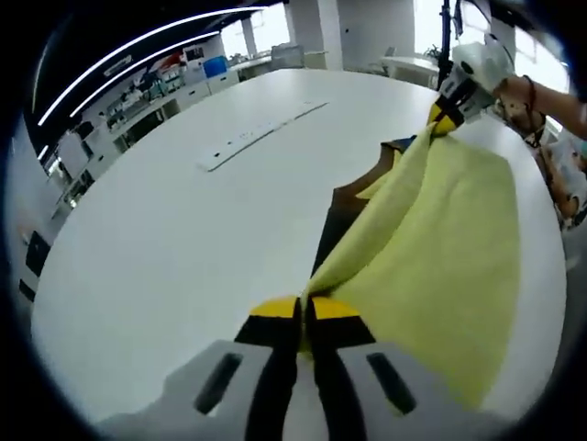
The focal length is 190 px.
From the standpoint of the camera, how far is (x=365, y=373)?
48mm

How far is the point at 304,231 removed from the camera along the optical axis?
0.169 m

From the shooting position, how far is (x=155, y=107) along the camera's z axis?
1.366 m

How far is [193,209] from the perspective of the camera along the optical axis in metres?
0.209

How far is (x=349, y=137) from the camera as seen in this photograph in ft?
0.866

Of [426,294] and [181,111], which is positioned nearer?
[426,294]

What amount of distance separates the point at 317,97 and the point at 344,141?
0.228m

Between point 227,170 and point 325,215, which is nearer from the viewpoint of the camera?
point 325,215

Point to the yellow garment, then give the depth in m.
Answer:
(440,230), 0.143 m

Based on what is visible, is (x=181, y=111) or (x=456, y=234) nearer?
(x=456, y=234)

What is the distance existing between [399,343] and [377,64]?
324.6 centimetres

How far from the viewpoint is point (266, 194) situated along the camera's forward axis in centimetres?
20.6

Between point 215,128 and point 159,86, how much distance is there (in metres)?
5.639

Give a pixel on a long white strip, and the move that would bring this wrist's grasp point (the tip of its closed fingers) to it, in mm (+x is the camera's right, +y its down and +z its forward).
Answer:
(261, 134), offset (-65, -187, 177)

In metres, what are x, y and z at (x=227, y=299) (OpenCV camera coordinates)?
(-0.059, 0.067, 0.136)

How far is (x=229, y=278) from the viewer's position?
0.148 metres

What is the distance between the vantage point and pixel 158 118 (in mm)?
2039

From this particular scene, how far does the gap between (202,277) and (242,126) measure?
0.989 ft

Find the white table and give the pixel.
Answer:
[183,239]

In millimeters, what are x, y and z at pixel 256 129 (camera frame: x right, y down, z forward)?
(-83, -157, 321)
